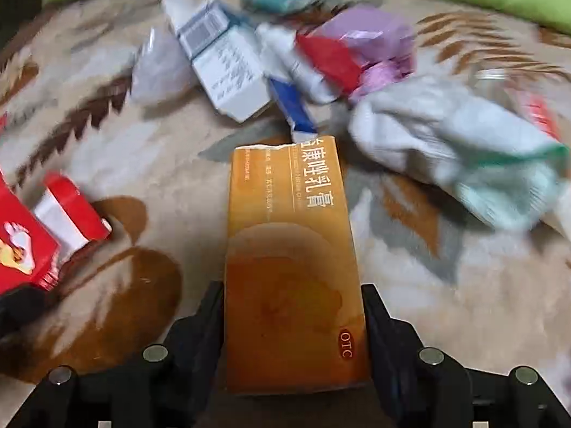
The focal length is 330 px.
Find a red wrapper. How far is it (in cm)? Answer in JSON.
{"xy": [328, 59], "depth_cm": 18.0}
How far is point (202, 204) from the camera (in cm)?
17.0
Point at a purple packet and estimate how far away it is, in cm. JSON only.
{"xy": [366, 31], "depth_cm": 17.2}
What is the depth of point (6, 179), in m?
0.195
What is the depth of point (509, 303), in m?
0.119
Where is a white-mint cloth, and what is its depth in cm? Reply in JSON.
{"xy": [458, 145], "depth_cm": 12.7}
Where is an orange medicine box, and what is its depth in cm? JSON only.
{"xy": [290, 264], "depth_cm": 10.2}
